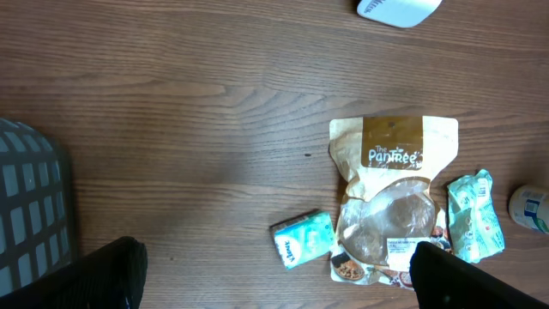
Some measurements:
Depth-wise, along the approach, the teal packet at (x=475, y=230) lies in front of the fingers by 23.4 cm.
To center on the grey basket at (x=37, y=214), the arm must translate left.
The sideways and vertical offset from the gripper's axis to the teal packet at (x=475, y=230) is 28.2 cm right and 19.5 cm down.
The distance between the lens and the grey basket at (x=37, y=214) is 23.6 cm.
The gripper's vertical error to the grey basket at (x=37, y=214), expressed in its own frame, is 7.7 cm down.
